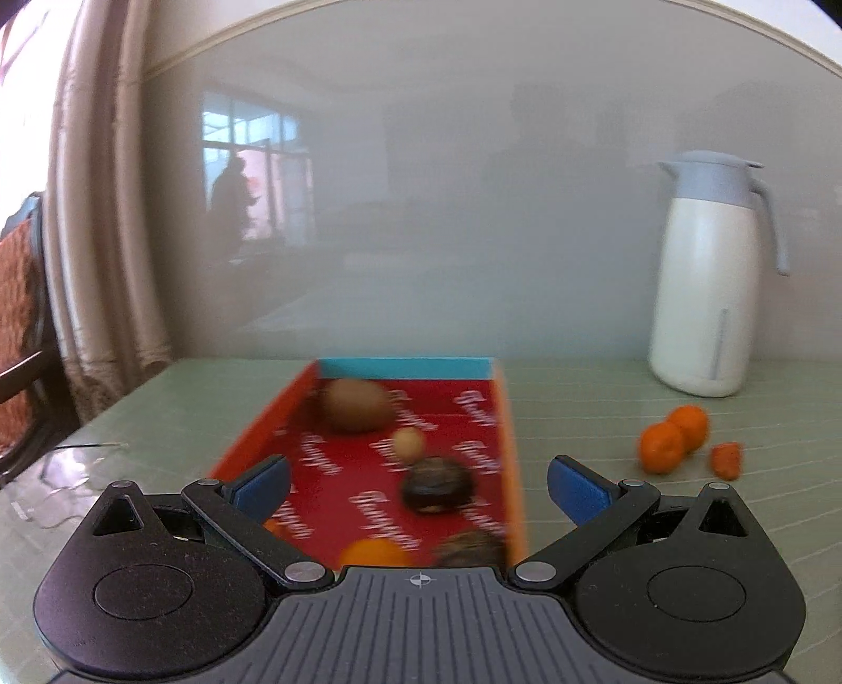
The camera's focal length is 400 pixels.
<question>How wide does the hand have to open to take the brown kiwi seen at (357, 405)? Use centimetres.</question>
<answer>4.5 cm</answer>
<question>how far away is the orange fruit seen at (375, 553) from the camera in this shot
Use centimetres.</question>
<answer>17.4 cm</answer>
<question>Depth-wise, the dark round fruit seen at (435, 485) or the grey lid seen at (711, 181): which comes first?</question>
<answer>the dark round fruit</answer>
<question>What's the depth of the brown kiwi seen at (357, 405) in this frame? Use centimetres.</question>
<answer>32.1 cm</answer>
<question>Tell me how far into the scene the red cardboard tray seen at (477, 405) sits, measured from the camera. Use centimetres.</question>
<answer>35.7 cm</answer>
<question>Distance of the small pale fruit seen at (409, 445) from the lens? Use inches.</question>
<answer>11.3 in</answer>
